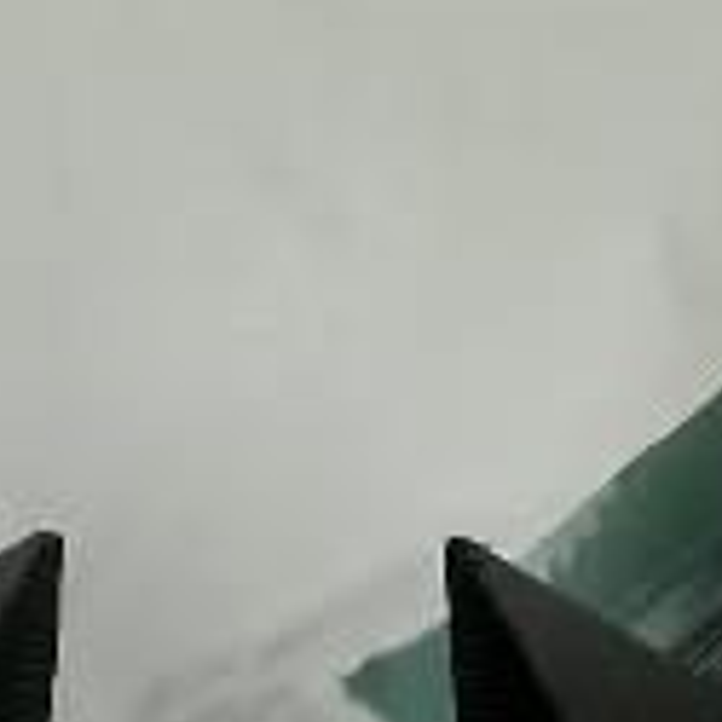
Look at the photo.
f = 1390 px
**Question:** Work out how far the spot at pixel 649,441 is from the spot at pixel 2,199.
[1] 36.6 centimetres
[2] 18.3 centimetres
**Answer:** 1

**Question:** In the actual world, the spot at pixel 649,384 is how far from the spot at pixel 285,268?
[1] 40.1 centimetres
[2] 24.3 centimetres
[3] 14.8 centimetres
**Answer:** 2

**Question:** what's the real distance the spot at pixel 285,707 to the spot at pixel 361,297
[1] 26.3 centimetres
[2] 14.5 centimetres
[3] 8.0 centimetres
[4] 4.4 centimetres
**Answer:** 2

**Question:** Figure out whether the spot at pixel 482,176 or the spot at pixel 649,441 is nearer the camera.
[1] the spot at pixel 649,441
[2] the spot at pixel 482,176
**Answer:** 2

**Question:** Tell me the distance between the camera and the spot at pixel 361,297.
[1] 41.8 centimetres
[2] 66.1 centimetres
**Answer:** 1

